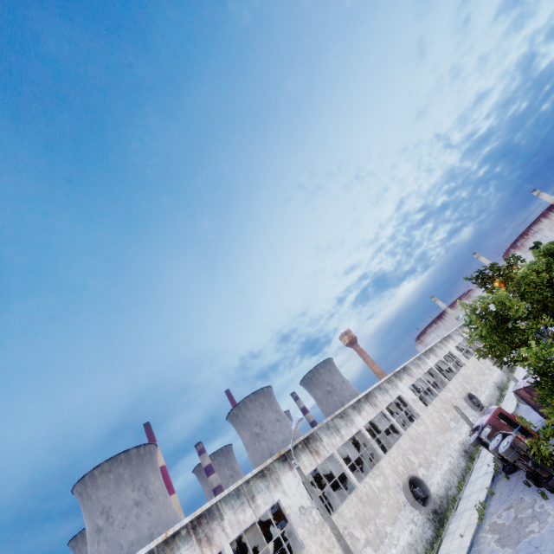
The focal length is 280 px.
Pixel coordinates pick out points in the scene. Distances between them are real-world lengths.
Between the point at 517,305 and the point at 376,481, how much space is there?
1907 centimetres

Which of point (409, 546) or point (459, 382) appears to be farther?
point (459, 382)

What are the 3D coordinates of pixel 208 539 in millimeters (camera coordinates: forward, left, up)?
(14445, 3589, -13700)

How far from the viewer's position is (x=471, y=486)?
22266mm

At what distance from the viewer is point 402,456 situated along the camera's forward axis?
23.5 meters

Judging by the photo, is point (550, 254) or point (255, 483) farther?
point (550, 254)

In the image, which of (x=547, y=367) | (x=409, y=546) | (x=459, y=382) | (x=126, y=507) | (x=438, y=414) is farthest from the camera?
(x=126, y=507)

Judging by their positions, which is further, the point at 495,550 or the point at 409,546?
the point at 409,546

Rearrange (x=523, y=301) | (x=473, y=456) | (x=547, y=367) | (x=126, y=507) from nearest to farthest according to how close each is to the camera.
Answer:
(x=547, y=367) → (x=523, y=301) → (x=473, y=456) → (x=126, y=507)

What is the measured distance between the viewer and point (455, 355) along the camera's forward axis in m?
41.5

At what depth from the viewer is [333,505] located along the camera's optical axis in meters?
35.7

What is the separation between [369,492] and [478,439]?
908 cm

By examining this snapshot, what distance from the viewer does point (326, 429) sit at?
2245cm

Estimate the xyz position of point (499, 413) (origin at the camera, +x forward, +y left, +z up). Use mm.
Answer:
(20969, -16808, -10321)

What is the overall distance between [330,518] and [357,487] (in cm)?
797

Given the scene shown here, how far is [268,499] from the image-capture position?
17000 millimetres

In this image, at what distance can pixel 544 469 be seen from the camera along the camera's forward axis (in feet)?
49.6

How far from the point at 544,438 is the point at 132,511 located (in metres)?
103

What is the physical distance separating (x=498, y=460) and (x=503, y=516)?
6860mm

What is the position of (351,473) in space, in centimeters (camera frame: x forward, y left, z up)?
(2041, -545, -1451)

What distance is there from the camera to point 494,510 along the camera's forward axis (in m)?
17.4

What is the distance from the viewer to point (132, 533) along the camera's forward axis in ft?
240

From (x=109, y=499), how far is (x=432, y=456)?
93.2 meters
